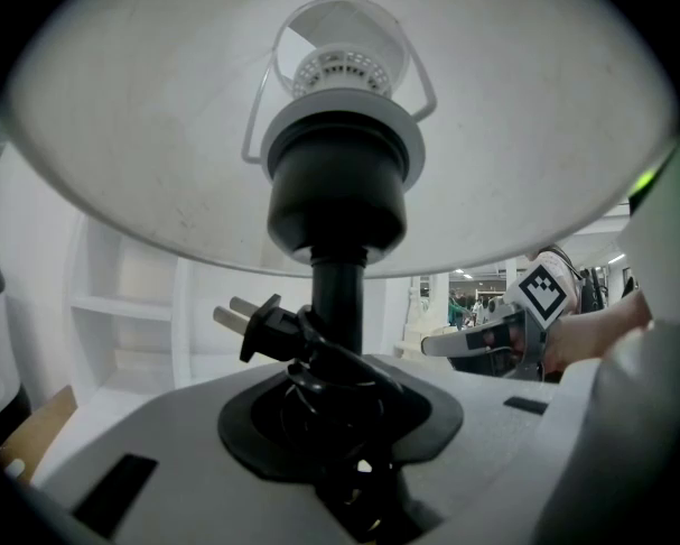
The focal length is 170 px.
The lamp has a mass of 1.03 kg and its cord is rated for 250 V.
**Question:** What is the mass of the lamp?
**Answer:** The lamp has a mass of 1.03 kg.

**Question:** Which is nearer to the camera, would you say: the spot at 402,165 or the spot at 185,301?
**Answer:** The spot at 402,165

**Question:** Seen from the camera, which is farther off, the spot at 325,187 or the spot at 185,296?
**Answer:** The spot at 185,296

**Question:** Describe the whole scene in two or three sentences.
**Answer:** A close, wide-angle view looks up under the pale shade of a lamp with a black stem, and a black cord is wrapped around the stem. White shelving stands behind it on the left. On the right, part of an arm and a device bearing a black-and-white square marker are visible, with a larger room in the background.

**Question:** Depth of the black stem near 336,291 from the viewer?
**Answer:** Approx. 8.3cm

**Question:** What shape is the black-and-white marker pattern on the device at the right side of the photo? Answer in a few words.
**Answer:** A square, tilted like a diamond

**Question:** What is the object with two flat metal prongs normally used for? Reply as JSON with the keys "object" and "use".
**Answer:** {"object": "power plug", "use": "connecting an electrical device to a wall outlet"}

